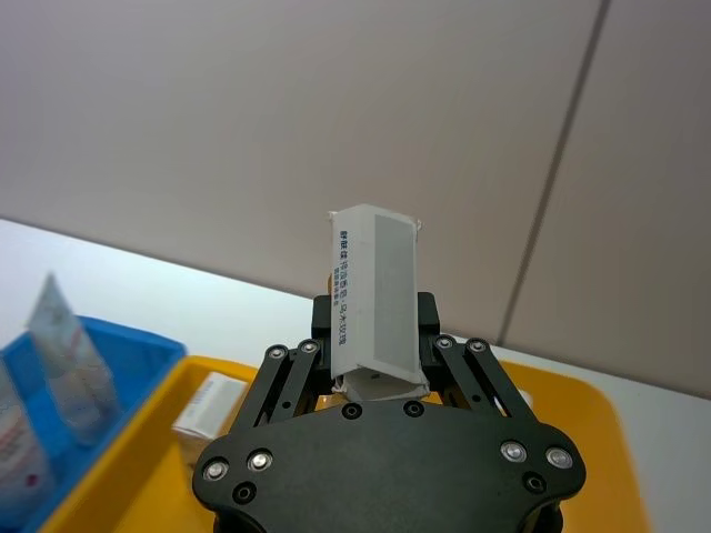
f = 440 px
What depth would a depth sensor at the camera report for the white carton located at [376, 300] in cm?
The camera is 15.0cm from the white carton located at [376, 300].

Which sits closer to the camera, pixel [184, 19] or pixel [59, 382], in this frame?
Pixel [59, 382] is nearer.

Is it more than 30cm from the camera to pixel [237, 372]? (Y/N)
Y

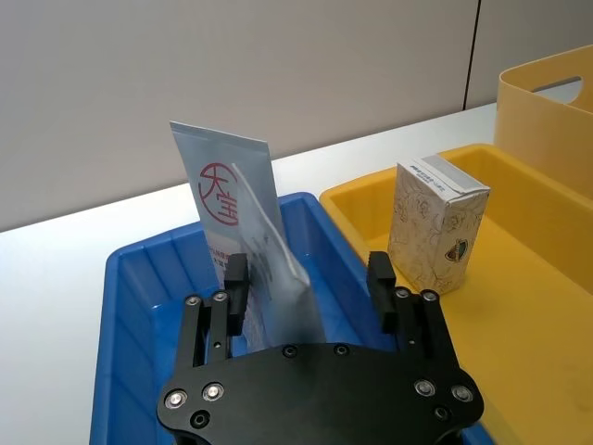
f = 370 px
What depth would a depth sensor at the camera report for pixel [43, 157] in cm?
The camera is 41.2cm from pixel [43, 157].

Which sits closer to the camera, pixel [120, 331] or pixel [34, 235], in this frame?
Pixel [120, 331] is nearer.

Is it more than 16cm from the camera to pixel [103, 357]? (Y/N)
Y

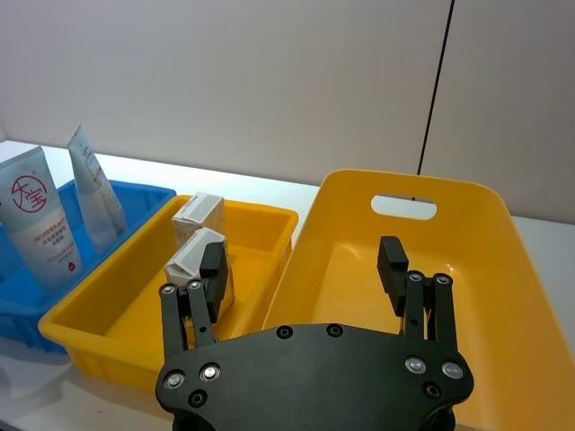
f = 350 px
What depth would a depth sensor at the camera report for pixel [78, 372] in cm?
The camera is 34.3cm from pixel [78, 372].

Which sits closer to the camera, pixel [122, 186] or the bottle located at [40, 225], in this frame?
The bottle located at [40, 225] is nearer.

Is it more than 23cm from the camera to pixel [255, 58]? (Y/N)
Y

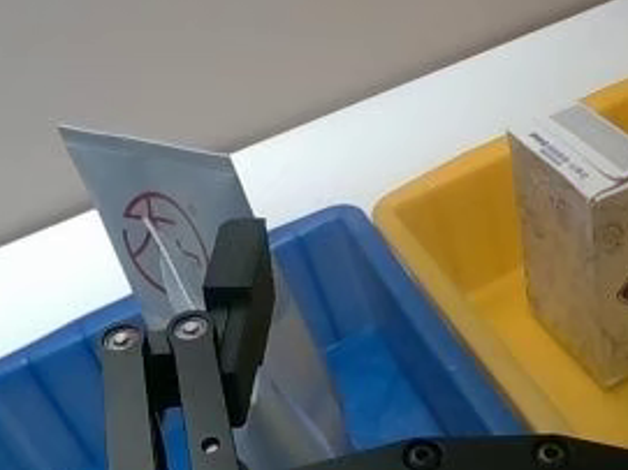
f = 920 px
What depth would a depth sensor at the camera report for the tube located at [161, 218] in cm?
The camera is 28.3cm from the tube located at [161, 218].

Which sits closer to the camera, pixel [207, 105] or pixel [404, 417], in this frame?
Pixel [404, 417] is nearer.

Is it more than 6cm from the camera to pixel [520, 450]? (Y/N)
Y

